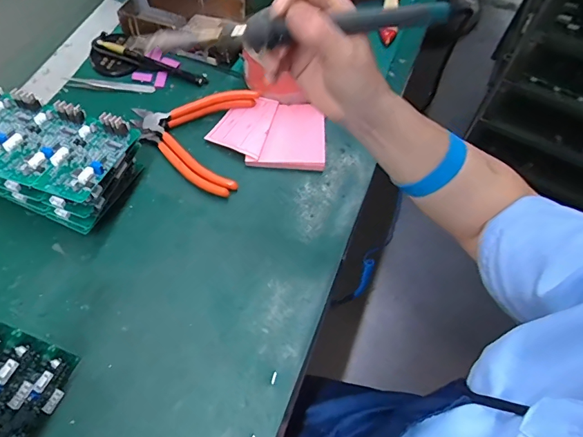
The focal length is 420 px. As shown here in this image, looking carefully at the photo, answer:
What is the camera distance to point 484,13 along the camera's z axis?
1835mm

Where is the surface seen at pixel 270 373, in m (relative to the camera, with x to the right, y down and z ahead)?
(-0.019, 0.133, 0.361)

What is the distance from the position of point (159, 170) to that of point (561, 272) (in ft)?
1.201

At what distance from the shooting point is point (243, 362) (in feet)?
1.191

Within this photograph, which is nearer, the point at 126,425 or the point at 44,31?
the point at 126,425

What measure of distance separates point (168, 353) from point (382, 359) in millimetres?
851

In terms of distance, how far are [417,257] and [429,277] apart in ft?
0.231

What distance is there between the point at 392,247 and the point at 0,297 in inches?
37.75

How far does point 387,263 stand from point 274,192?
80.4 cm

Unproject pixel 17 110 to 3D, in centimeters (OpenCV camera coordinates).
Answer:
(-27.7, -11.0, 39.6)

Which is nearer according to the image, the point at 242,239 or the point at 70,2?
the point at 242,239

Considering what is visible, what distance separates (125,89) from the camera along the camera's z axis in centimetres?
50.2

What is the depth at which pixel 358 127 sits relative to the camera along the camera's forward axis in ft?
1.098

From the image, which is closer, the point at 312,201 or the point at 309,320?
the point at 309,320

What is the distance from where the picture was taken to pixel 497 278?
13.72 inches

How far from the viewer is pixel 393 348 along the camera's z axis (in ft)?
3.725

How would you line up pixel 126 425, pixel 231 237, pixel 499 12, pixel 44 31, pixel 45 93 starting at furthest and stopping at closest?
1. pixel 499 12
2. pixel 44 31
3. pixel 45 93
4. pixel 231 237
5. pixel 126 425

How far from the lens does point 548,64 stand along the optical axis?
0.966 m

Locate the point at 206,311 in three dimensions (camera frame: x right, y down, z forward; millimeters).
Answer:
(-80, 86, 382)

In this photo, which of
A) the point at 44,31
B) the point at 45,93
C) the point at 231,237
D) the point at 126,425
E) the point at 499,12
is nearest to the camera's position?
the point at 126,425

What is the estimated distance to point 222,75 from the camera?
1.684ft

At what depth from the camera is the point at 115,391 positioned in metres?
0.345

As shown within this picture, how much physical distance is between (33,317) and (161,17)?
1.337 feet
